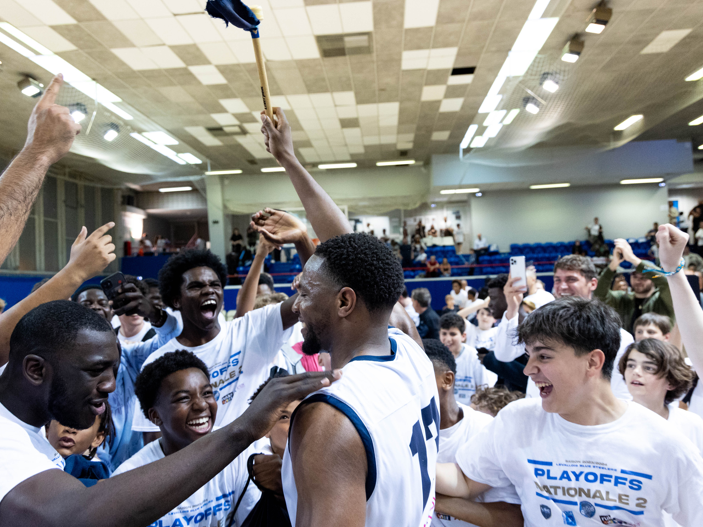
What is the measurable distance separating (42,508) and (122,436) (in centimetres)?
216

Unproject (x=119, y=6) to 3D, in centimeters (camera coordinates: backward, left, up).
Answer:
(-704, 320, 354)

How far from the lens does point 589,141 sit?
15386mm

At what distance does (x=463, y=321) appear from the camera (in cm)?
523

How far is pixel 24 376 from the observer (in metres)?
1.41

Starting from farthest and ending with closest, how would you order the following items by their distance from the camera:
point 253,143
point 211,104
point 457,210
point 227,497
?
1. point 457,210
2. point 253,143
3. point 211,104
4. point 227,497

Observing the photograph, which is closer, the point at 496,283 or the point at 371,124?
the point at 496,283

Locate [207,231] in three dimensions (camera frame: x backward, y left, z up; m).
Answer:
(-24.02, 6.74, 1.51)

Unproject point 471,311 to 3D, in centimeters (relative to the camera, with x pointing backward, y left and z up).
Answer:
(-764, -176, -71)

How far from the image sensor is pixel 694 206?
1904 centimetres

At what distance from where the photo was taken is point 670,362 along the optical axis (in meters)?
2.59

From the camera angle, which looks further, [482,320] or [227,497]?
[482,320]

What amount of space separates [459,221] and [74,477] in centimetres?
1831

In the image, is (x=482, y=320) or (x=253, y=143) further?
(x=253, y=143)

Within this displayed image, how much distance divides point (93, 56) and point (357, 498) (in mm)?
9497

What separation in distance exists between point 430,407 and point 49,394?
104 centimetres

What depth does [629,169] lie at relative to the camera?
16.3 meters

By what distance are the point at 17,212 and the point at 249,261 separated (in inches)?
560

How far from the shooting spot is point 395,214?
64.9 feet

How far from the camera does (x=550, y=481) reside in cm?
182

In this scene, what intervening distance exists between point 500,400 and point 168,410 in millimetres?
1745

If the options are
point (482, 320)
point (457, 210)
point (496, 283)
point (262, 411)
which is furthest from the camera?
point (457, 210)

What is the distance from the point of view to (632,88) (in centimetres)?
1071
